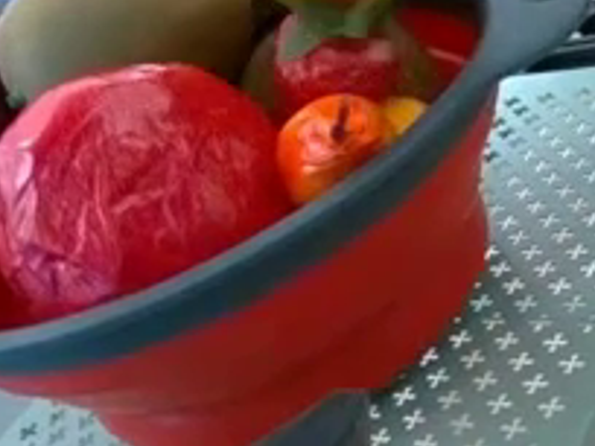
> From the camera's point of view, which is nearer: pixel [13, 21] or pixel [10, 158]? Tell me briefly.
pixel [10, 158]
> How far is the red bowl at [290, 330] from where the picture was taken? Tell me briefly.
231 mm, roughly.
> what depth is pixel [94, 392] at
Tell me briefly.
238 mm.
